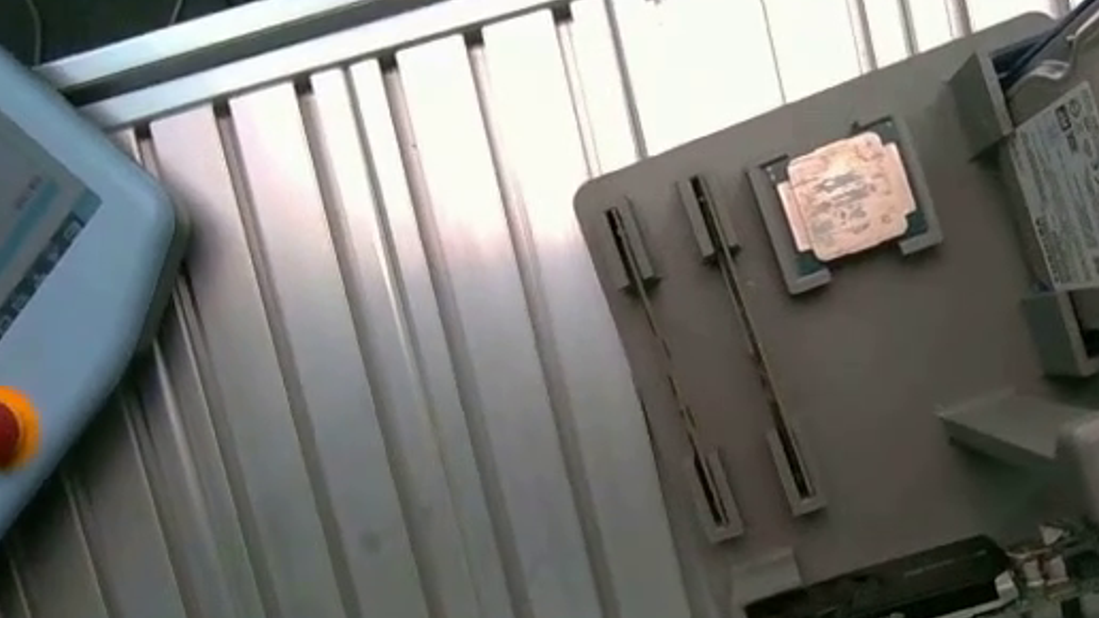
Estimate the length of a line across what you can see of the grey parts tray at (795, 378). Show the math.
True size ≈ 16.8 cm
Edges: (643, 400), (1030, 274)
Size in the image = √((1030 - 643)² + (400 - 274)²) = 407 px
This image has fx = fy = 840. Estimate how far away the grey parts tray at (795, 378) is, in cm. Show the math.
Distance = focal length · true size / size in the image = 840 · 16.8 / 407 = 34.7 cm
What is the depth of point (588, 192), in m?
0.357
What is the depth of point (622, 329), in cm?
36.1
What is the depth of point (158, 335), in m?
0.389
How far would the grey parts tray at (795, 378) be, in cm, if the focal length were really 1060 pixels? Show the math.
Distance = focal length · true size / size in the image = 1060 · 16.8 / 407 = 43.8 cm
